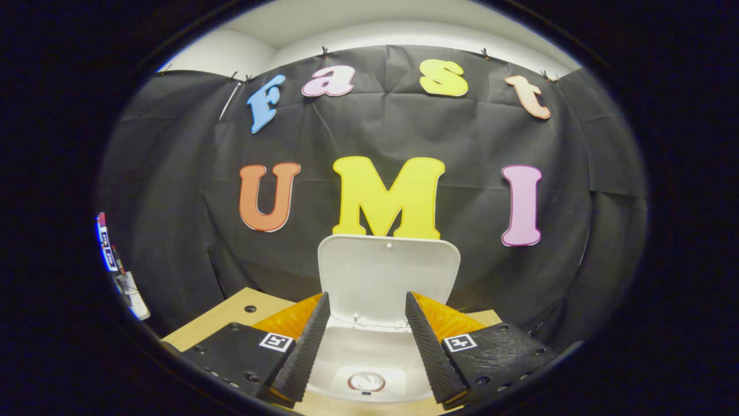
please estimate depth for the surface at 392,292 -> 24.5 cm
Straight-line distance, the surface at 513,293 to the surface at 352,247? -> 71.7 cm
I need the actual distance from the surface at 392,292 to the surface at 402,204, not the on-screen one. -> 36.9 cm
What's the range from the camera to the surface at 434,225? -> 55.9 cm
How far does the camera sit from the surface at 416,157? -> 55.3 cm
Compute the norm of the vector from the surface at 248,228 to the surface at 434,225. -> 72.3 cm
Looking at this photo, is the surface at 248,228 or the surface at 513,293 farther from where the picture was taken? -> the surface at 248,228
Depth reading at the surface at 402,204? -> 57.1 cm
